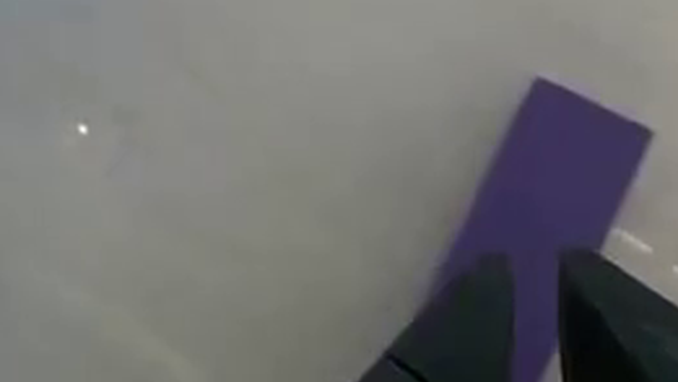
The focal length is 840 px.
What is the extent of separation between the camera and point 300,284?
17.0cm

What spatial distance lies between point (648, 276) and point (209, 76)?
9.7 cm

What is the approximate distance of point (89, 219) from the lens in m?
0.18

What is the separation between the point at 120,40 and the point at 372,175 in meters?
0.06

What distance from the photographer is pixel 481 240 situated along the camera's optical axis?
0.508ft

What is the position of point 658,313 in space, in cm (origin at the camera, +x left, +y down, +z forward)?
(-3.2, 1.2, 8.1)

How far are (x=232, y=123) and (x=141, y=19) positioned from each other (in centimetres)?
3.0

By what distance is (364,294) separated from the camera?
6.59 inches

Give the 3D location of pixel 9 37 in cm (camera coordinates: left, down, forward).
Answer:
(6.7, -3.2, 18.6)

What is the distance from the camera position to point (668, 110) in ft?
0.53

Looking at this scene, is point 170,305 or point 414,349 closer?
point 414,349

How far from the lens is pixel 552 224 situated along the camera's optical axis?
0.15 metres

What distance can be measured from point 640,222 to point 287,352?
0.241 ft

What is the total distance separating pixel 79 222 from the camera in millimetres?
179

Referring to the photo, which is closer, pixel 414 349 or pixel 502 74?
pixel 414 349

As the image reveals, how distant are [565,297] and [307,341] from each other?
81 mm

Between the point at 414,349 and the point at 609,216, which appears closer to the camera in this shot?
the point at 414,349

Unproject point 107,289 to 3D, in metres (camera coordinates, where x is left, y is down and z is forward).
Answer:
(0.044, 0.019, 0.176)

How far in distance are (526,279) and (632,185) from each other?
34 mm

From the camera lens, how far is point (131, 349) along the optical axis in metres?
0.17

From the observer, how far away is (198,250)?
174mm
